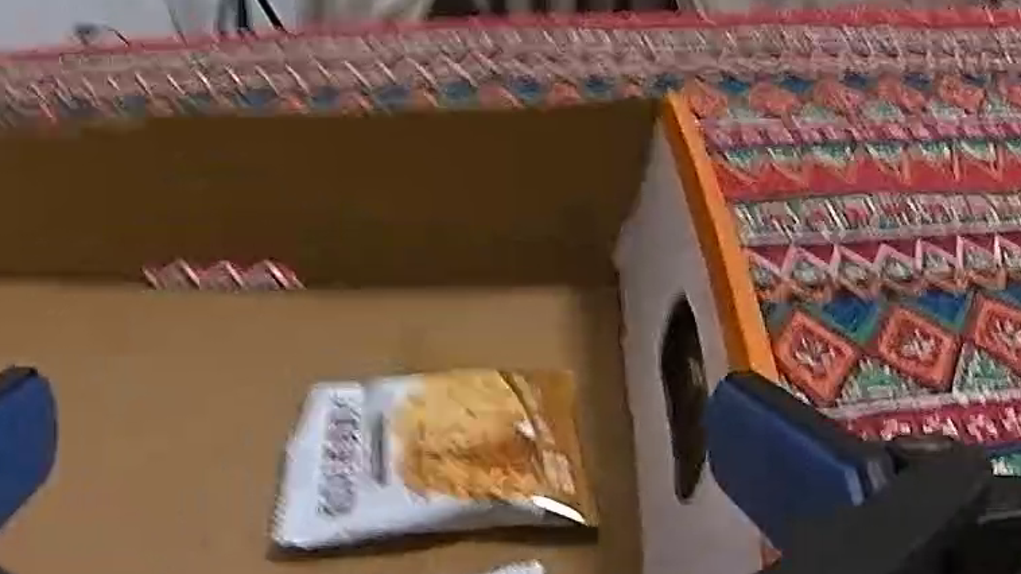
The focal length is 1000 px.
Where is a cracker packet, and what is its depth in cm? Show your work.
Pixel: (476, 449)
Opposite edges: (284, 468), (580, 443)
Span in the image = √((580 − 284)² + (468 − 443)²) = 297 px
Actual span ≈ 8.1 cm
Distance from the camera = focal length × actual span / span in the image = 1000 × 8.1 / 297 = 27.3 cm
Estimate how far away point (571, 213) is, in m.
0.336
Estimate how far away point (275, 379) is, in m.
0.312
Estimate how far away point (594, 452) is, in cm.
26.8
